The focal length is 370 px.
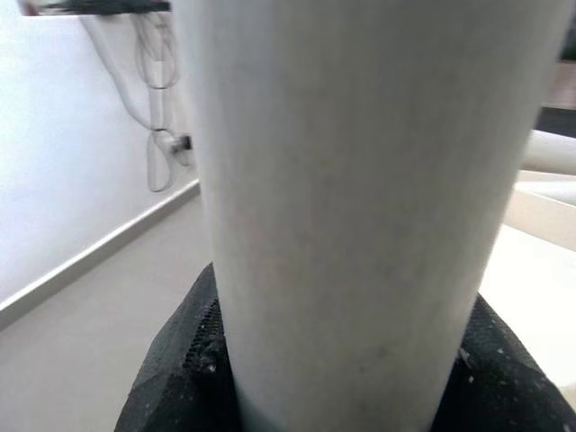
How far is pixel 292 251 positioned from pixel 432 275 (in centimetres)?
2.0

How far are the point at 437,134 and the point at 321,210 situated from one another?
1.6cm

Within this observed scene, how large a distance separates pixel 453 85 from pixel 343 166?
1.5 centimetres

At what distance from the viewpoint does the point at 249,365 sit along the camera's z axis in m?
0.056

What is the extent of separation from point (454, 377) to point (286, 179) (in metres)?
0.045

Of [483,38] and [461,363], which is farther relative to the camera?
[461,363]

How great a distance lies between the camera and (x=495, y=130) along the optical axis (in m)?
0.043

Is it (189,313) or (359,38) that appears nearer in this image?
(359,38)

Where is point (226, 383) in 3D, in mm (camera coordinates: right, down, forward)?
(-10, 29, 60)

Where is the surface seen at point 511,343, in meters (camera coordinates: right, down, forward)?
(0.039, 0.023, 0.064)

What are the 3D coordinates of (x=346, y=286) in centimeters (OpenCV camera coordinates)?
(0.8, 1.1, 5.1)

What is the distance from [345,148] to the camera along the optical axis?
43mm

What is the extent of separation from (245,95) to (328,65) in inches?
0.42

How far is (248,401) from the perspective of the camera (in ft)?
0.195

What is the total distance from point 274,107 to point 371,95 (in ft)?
0.036

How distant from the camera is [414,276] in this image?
51mm

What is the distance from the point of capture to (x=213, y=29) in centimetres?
4.2

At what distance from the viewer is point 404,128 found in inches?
1.61

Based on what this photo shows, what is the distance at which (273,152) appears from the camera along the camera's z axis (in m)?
0.045

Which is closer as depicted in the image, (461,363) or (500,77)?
(500,77)

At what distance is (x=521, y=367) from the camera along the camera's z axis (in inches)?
2.39
